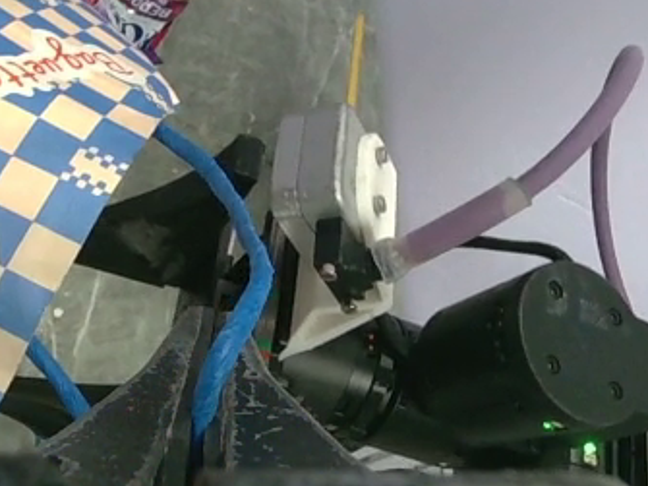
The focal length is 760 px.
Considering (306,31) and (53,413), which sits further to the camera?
(306,31)

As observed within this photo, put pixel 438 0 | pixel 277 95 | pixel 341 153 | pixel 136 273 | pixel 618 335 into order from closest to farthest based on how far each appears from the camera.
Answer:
pixel 341 153 < pixel 618 335 < pixel 136 273 < pixel 277 95 < pixel 438 0

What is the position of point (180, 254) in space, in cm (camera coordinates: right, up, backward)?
(-6.3, -0.5, -33.1)

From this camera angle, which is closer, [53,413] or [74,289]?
[53,413]

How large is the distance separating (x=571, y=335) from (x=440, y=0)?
0.81 m

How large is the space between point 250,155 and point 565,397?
13.8 centimetres

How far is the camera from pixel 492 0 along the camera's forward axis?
951 mm

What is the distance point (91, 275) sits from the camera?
0.54m

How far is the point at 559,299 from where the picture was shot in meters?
0.26

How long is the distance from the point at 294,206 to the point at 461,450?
14.8cm

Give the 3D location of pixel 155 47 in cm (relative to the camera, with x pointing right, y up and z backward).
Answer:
(-13.2, 15.3, -57.9)

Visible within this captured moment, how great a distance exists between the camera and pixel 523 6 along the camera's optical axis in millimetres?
929

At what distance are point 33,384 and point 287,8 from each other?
62.6 centimetres

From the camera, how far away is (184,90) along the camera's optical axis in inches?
25.81

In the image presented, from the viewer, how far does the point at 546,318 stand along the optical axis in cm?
25.8

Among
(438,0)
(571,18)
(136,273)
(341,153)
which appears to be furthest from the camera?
(438,0)

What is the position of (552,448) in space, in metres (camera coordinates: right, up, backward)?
(0.089, -0.080, -0.307)

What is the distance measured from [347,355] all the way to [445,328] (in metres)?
0.04

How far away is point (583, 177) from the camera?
88.2cm

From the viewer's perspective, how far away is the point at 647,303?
839 mm

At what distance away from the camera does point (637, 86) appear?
854 mm

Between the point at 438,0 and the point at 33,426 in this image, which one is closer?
the point at 33,426

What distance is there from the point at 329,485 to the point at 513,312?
9.20 inches
